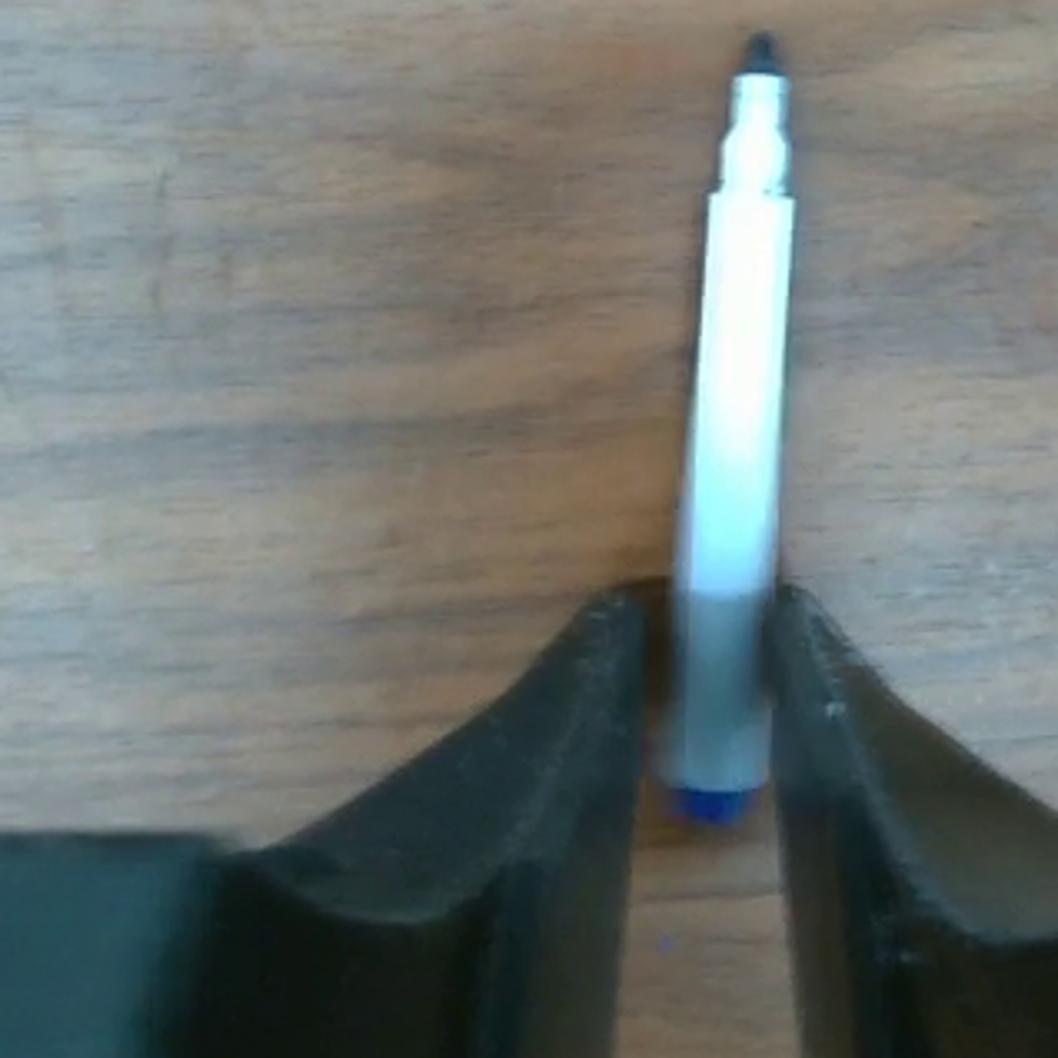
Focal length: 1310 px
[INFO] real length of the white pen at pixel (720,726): 9 centimetres
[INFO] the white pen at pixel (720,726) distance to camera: 15 centimetres
